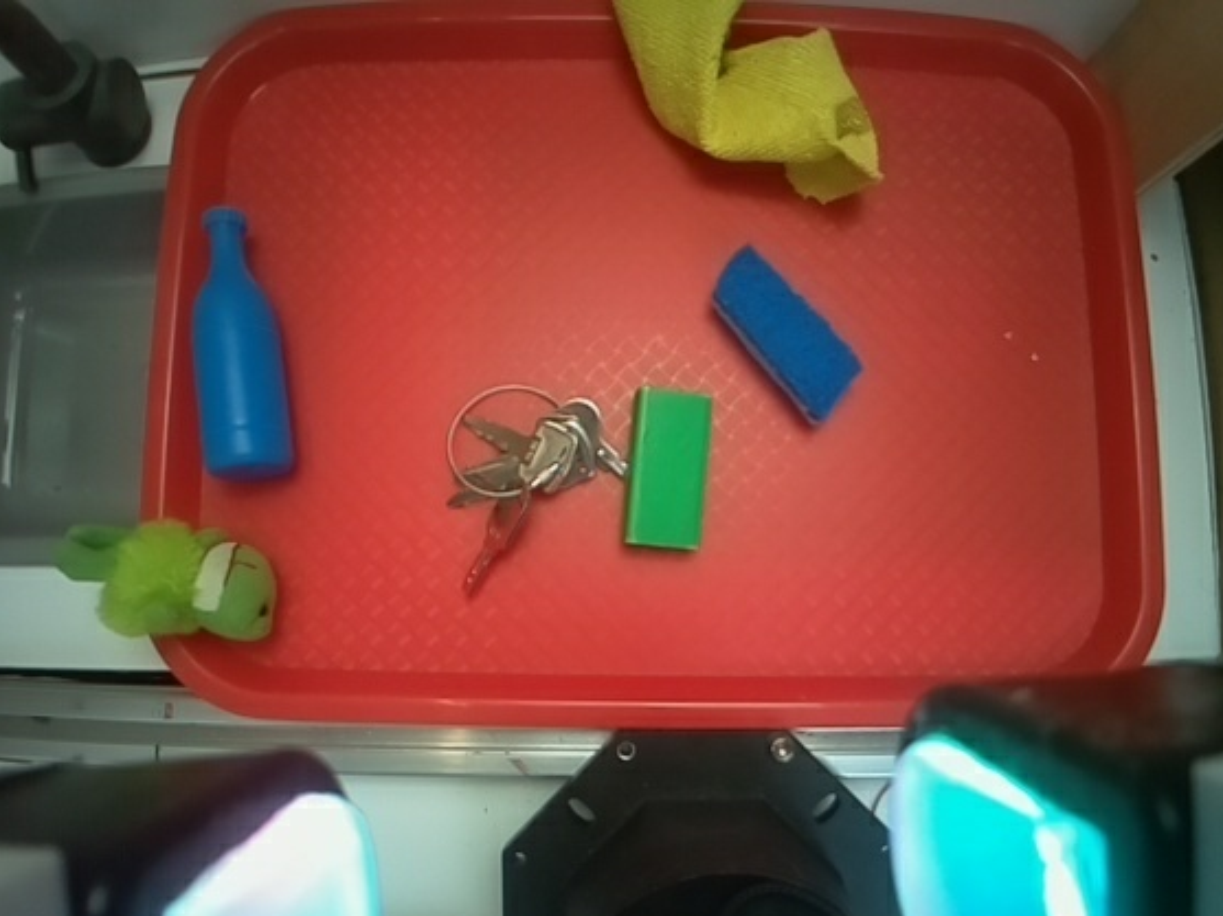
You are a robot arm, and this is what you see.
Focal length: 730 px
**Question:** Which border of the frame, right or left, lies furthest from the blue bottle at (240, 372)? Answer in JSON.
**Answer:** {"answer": "right"}

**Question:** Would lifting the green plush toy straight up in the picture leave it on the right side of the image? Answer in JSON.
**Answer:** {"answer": "no"}

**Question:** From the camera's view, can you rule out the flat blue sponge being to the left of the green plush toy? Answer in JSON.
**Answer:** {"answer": "yes"}

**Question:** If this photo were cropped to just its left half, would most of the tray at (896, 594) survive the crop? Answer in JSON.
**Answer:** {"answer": "no"}

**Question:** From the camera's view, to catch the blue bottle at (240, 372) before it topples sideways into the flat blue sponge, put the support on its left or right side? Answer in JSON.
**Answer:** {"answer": "right"}

